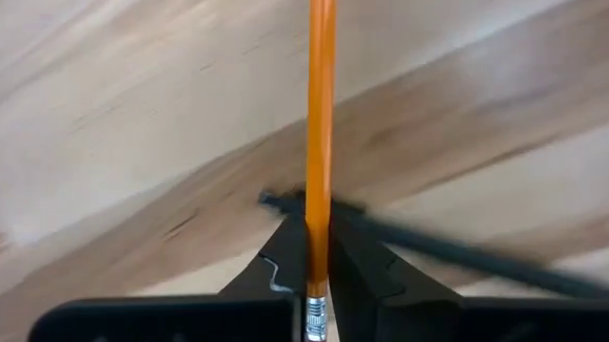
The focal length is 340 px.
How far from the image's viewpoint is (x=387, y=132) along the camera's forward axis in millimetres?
130

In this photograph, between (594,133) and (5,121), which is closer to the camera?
(594,133)

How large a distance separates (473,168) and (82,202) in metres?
0.173

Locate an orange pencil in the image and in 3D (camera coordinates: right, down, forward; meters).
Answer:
(319,137), at (0.004, -0.009, 0.091)

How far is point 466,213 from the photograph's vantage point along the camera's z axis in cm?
13.2

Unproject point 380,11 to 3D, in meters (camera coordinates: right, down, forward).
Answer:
(0.027, -0.056, 0.120)

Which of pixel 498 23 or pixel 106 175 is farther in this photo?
pixel 106 175

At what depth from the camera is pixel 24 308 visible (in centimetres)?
18.2

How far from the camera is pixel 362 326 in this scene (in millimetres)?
67

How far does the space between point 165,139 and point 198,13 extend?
53 mm

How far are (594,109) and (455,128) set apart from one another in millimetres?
44

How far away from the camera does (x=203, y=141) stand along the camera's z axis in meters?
0.142

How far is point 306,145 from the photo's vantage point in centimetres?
13.5

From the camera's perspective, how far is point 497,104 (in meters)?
0.121

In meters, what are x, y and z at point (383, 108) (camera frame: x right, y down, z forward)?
(0.029, -0.023, 0.128)

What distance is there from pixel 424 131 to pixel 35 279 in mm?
208

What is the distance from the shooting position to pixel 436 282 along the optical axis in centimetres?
6.4
